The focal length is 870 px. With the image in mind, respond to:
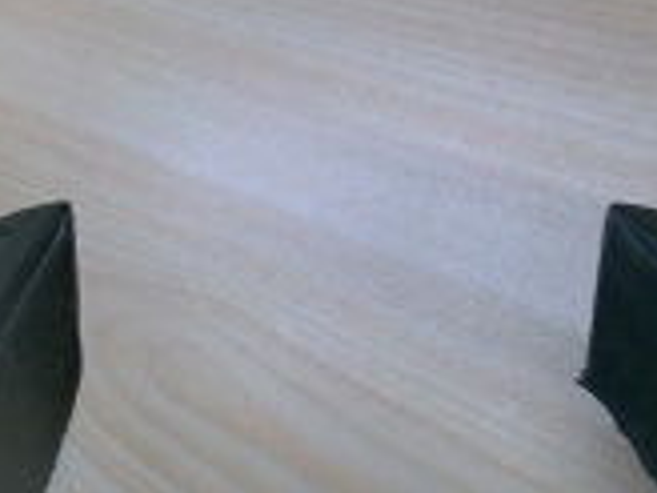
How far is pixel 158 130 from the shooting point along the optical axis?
17.9 cm

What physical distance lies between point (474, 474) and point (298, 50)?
0.087m

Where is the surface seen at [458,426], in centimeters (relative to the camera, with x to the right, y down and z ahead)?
(1.9, 2.7, 13.5)

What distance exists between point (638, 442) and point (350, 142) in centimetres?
7.7

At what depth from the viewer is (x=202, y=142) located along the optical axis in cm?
17.4

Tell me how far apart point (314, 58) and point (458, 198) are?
4.4 cm

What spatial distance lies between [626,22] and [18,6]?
0.147m

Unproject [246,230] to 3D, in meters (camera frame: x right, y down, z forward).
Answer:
(-0.016, -0.003, 0.162)

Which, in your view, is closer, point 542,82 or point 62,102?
point 542,82

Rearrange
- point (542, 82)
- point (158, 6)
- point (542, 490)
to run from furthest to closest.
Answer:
point (158, 6) → point (542, 82) → point (542, 490)

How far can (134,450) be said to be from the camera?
15.7cm

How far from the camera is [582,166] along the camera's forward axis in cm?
14.0

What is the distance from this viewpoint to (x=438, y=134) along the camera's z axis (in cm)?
15.3

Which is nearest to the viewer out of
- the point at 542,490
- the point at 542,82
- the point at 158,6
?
the point at 542,490

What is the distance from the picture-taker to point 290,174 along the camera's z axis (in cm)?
16.2

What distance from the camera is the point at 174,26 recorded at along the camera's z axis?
0.616 ft

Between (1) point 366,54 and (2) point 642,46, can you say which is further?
(1) point 366,54

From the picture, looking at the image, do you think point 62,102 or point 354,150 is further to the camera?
point 62,102

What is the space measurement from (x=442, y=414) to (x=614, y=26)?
7.0 centimetres

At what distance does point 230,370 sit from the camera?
0.505ft

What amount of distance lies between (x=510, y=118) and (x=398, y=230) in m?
0.027

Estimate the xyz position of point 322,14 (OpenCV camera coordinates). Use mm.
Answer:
(-1, -46, 172)

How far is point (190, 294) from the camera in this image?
0.163 m
